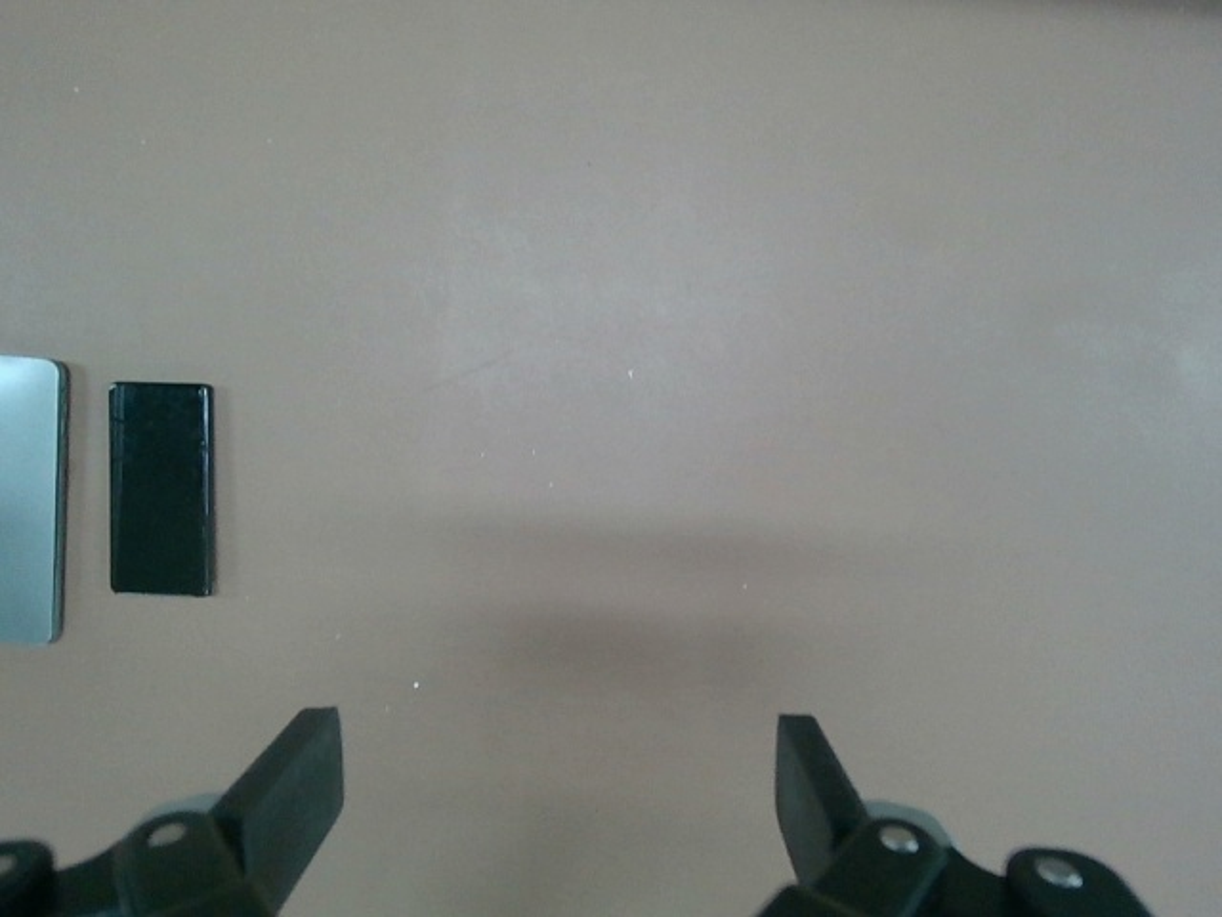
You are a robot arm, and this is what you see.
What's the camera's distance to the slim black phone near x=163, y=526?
Roughly 0.544 m.
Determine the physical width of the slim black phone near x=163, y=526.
I'd estimate 0.076 m.
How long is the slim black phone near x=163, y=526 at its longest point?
Approximately 0.156 m.
